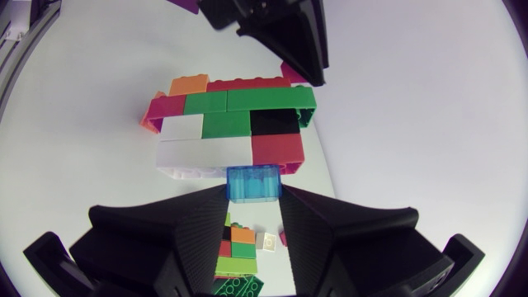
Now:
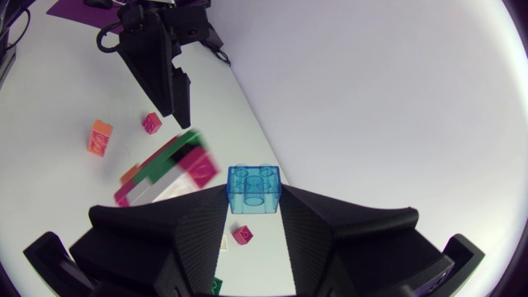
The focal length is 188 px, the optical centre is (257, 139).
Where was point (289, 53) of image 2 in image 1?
[352, 55]
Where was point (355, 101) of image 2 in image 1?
[412, 117]
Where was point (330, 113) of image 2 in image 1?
[386, 124]
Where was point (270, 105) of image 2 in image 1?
[327, 105]
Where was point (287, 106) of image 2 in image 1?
[345, 109]
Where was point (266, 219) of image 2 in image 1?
hidden
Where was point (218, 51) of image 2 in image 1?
hidden
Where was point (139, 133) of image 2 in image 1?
hidden
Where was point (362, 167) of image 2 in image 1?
[407, 185]
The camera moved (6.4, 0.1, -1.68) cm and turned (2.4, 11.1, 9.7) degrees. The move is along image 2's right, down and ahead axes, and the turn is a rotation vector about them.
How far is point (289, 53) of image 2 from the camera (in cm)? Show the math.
Same point in image 1: (352, 55)
Lens distortion: too large to triangulate
Depth ≈ 75.9 cm
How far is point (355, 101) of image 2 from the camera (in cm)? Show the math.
Same point in image 1: (412, 117)
Lens distortion: too large to triangulate
Depth ≈ 59.2 cm
